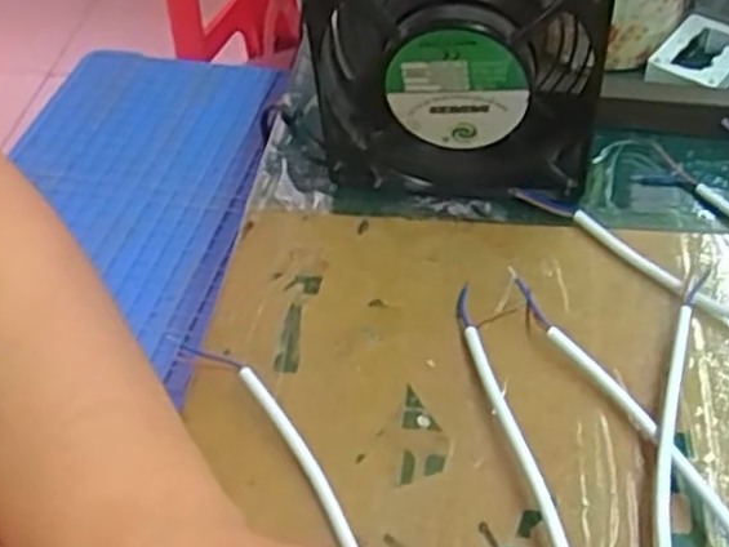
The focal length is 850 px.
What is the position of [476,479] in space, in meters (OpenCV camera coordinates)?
(0.040, 0.074, 0.302)

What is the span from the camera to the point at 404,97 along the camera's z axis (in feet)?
1.197

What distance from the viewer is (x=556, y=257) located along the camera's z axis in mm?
372

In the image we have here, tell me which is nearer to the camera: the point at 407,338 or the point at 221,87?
the point at 407,338

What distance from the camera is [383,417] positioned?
0.326 meters

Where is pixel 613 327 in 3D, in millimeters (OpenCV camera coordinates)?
(102, 22, 343)

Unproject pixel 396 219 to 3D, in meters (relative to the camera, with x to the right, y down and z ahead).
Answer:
(0.015, -0.024, 0.393)

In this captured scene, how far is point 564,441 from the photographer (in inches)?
12.11

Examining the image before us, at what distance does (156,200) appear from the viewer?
88.7 centimetres

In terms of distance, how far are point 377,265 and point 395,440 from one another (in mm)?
89

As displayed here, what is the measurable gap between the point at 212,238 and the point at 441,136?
499 millimetres

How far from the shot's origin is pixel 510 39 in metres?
0.343

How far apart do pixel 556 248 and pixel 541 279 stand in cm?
2.1

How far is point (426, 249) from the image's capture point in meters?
0.380

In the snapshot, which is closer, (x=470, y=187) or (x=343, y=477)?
(x=343, y=477)

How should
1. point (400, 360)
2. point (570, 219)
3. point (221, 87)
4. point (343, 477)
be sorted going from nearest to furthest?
point (343, 477) → point (400, 360) → point (570, 219) → point (221, 87)

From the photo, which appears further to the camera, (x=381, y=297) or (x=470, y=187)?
(x=470, y=187)

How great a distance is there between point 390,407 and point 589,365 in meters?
0.078

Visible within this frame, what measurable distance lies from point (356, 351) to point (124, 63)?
2.502 feet

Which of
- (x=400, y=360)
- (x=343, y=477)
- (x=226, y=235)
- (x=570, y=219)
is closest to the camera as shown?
(x=343, y=477)

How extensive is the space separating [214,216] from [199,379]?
0.536 meters

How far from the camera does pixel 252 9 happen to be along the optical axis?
1681 millimetres

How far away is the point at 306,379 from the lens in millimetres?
340
